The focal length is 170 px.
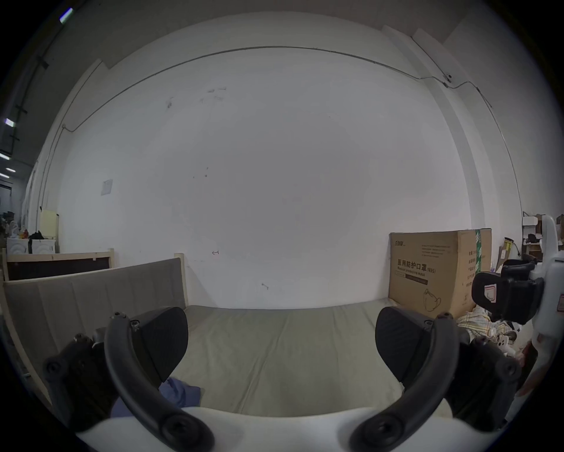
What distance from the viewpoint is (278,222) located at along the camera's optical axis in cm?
106.3

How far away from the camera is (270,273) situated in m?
1.044

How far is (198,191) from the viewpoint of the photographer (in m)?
1.076

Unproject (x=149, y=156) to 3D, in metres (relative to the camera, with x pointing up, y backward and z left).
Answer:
(0.627, -1.096, 1.179)

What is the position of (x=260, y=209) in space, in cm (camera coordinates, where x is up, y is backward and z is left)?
(10.9, -106.7, 14.1)

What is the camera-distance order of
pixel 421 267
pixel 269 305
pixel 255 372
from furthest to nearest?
pixel 269 305 > pixel 421 267 > pixel 255 372

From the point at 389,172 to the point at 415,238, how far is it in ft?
1.834

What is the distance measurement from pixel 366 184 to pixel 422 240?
1.798 feet

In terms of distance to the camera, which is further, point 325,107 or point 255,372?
point 325,107

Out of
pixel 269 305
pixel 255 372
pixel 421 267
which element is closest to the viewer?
pixel 255 372

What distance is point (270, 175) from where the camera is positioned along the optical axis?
42.55 inches

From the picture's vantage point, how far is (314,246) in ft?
3.460

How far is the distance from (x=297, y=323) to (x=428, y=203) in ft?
4.594

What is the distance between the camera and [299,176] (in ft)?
3.543

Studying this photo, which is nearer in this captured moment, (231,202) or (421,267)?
(421,267)

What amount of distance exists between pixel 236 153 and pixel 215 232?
573 millimetres

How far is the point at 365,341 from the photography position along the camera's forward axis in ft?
1.881

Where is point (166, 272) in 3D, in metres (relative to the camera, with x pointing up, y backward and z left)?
(-0.272, -0.825, 0.690)

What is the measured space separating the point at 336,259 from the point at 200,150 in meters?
1.263

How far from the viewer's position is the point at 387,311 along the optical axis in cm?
7.4

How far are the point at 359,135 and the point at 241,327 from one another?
1.534m

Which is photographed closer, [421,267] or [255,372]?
[255,372]

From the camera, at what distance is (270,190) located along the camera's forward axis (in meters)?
1.075
